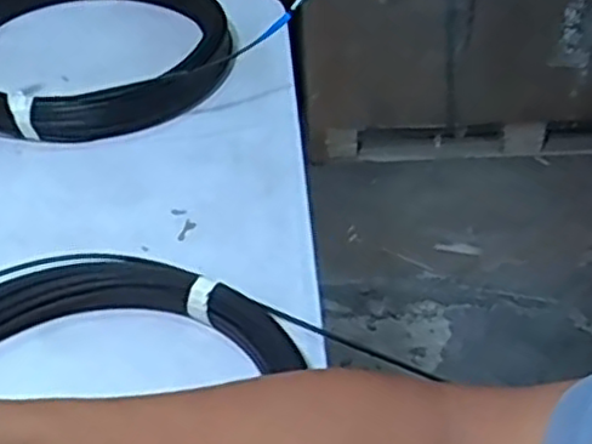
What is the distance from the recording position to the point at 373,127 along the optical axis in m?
1.707

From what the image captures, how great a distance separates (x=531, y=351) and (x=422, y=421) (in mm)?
1056

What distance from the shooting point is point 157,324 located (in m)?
0.560

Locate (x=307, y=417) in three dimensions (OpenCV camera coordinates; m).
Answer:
(0.006, 0.095, 0.384)

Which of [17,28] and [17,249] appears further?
[17,28]

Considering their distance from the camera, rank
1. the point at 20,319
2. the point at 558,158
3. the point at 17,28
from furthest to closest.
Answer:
1. the point at 558,158
2. the point at 17,28
3. the point at 20,319

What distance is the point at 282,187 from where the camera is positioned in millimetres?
657

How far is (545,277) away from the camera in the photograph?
1.518 meters

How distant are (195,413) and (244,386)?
3.3 cm

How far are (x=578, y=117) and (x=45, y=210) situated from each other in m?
1.377

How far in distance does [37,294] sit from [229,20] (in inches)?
15.60

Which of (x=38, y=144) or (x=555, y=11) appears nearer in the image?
(x=38, y=144)

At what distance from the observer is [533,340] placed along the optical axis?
140.2 centimetres

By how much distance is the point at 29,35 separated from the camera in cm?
79.8

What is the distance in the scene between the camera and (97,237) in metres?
0.633

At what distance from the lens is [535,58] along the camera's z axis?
1592 millimetres

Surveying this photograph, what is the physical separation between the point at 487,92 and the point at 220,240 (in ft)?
3.831

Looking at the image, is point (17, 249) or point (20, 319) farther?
point (17, 249)

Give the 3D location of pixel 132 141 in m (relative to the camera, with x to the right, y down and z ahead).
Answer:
(-0.146, -0.073, 0.711)

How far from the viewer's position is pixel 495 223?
161.3cm

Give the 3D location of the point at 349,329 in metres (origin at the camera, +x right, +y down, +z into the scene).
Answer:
(0.100, 0.198, 1.458)

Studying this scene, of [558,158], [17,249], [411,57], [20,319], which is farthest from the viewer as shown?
[558,158]

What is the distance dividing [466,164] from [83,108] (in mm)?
1201
